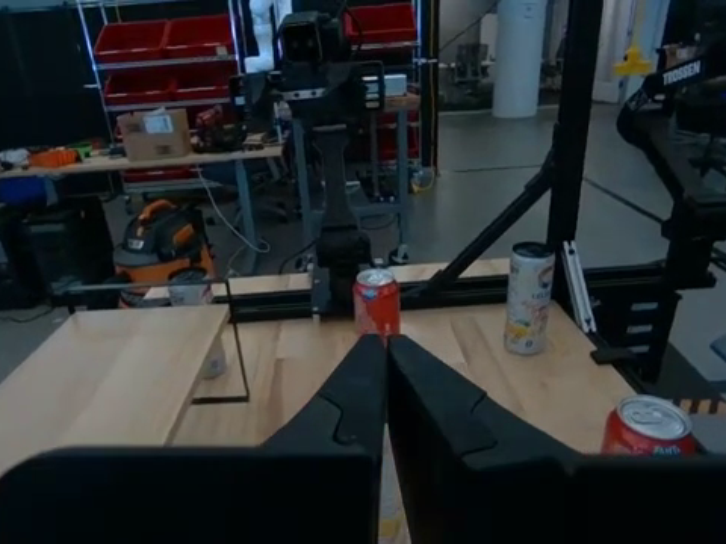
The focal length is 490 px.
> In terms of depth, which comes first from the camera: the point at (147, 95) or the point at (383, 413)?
Looks like the point at (383, 413).
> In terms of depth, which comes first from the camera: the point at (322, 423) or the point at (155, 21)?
Looks like the point at (322, 423).
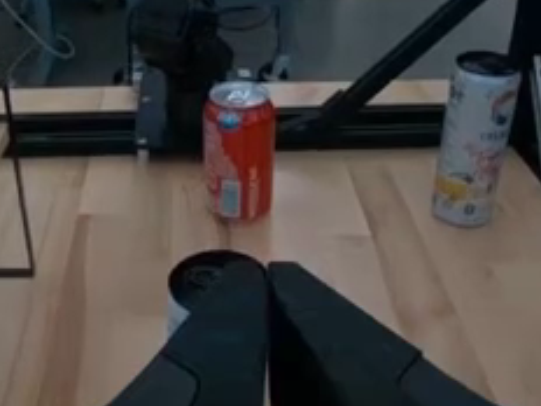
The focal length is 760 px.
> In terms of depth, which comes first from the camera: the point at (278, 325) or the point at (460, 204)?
Looks like the point at (278, 325).
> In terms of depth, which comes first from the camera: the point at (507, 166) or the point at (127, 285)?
Looks like the point at (127, 285).
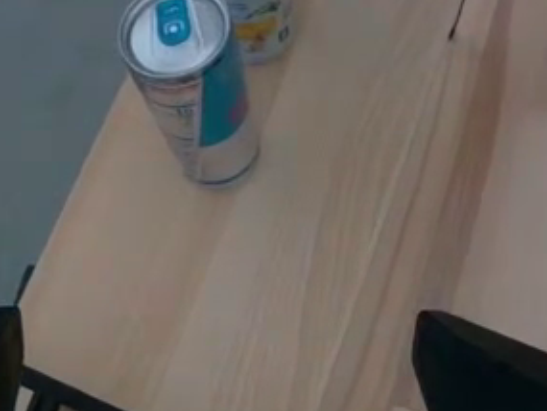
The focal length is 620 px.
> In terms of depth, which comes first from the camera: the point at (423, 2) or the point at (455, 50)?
Looks like the point at (423, 2).
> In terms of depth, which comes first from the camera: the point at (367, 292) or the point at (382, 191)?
Looks like the point at (382, 191).
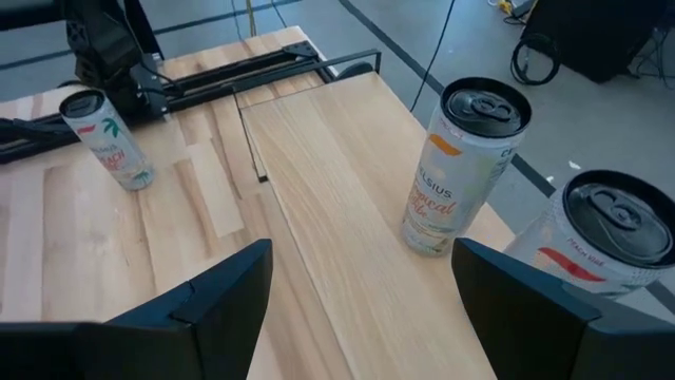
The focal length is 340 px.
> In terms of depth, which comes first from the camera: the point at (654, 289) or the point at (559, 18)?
Looks like the point at (654, 289).
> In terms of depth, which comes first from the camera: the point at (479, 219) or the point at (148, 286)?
Looks like the point at (479, 219).
